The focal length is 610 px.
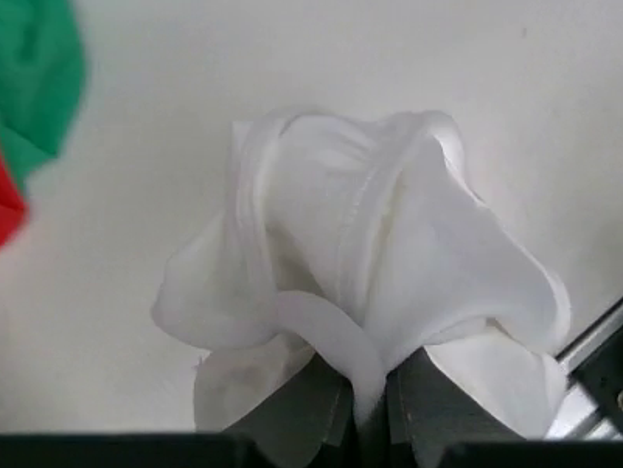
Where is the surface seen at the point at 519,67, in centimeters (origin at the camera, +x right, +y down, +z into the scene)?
(14.2, -11.4, 40.7)

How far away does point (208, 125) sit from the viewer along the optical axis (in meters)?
0.402

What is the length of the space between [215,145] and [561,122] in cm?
23.2

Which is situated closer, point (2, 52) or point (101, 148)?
point (2, 52)

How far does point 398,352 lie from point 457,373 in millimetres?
25

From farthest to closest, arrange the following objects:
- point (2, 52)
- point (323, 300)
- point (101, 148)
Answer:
point (101, 148), point (2, 52), point (323, 300)

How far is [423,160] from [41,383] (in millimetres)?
327

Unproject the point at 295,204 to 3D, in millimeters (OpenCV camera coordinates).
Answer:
(-3, -6, 136)

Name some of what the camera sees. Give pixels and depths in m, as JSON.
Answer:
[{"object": "cloth", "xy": [378, 238], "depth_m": 0.127}]

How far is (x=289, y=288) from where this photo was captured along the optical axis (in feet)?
0.426

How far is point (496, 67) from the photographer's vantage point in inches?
16.02

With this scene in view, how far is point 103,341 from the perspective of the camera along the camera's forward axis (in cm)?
38.7

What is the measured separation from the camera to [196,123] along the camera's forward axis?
0.402m

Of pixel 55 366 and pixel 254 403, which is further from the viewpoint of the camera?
pixel 55 366

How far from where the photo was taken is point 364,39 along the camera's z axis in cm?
40.9

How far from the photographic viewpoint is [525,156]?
0.400 m

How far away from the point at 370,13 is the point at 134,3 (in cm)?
15.3

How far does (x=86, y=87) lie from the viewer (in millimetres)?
405
